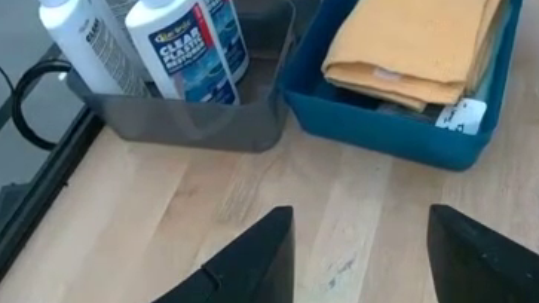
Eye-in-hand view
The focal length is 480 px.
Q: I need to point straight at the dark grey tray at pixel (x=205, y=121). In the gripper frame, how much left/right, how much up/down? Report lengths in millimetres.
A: The gripper should go 106 millimetres left and 76 millimetres down.
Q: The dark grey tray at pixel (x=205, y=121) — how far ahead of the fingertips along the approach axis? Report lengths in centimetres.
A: Close to 31 centimetres.
